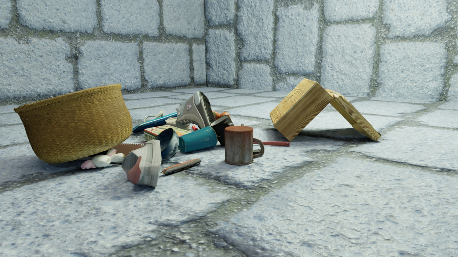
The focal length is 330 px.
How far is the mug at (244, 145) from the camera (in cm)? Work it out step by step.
Edges: (242, 125), (242, 165)
Actual span across the view ≈ 12.3 cm
Apparent span = 165 - 125 = 40 px
Distance = focal length × actual span / apparent span = 330 × 12.3 / 40 = 101.5 cm
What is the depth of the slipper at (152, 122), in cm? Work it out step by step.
Edges: (132, 129), (176, 116)
Actual span across the view ≈ 21.2 cm
Apparent span = √((176 - 132)² + (129 - 116)²) = 46 px
Distance = focal length × actual span / apparent span = 330 × 21.2 / 46 = 152.1 cm
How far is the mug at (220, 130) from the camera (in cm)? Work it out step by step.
Edges: (212, 122), (224, 146)
Actual span across the view ≈ 9.5 cm
Apparent span = √((224 - 212)² + (146 - 122)²) = 27 px
Distance = focal length × actual span / apparent span = 330 × 9.5 / 27 = 116.1 cm
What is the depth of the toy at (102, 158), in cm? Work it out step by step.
Edges: (80, 165), (124, 155)
Actual span across the view ≈ 13.4 cm
Apparent span = √((124 - 80)² + (165 - 155)²) = 45 px
Distance = focal length × actual span / apparent span = 330 × 13.4 / 45 = 98.3 cm
